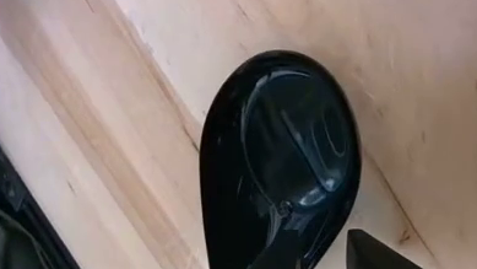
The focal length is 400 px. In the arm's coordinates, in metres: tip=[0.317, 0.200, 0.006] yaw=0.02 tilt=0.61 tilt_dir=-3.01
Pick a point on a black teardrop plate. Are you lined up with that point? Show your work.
Black teardrop plate: at (280, 162)
Going straight down, the gripper lands at: (340, 243)
Offset right in the image: about -0.020 m
Offset up in the image: about 0.019 m
Image right, in the arm's axes = (cos(yaw), sin(yaw)) = (cos(0.02), sin(0.02)) = (1.000, 0.020)
Image up, in the arm's axes = (-sin(yaw), cos(yaw)) = (-0.020, 1.000)
Move = offset right * image right + offset up * image up = -0.020 * (1.000, 0.020) + 0.019 * (-0.020, 1.000) = (-0.020, 0.019) m
Goal = tip + move = (0.317, 0.200) + (-0.020, 0.019) = (0.297, 0.219) m
Distance to move = sqrt((-0.020)^2 + 0.019^2) = 0.028 m
Lined up (within 0.02 m)? 0.028 >= 0.02, so no
